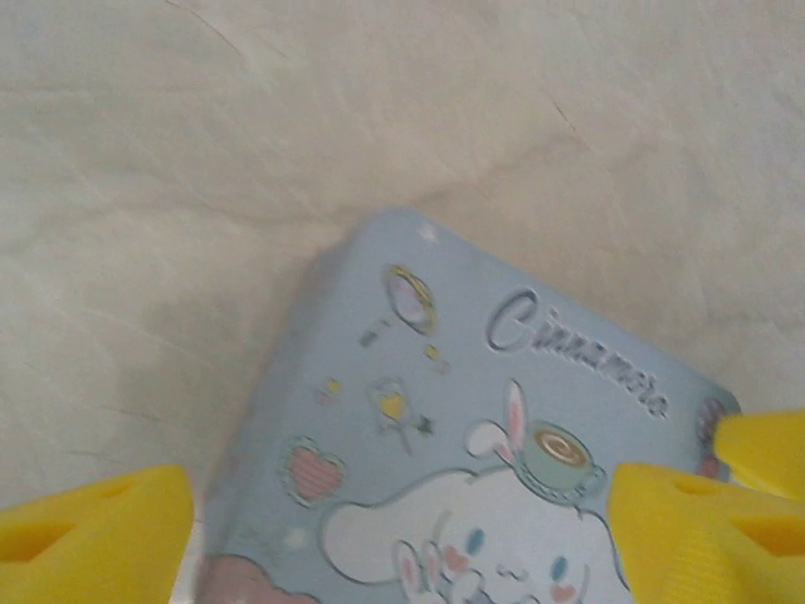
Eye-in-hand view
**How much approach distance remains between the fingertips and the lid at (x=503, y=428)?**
About 0.054 m, forward only.

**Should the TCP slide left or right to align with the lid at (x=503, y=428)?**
That's right.

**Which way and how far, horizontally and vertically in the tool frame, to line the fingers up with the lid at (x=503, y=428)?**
Move the gripper 0.033 m right and 0.031 m down.

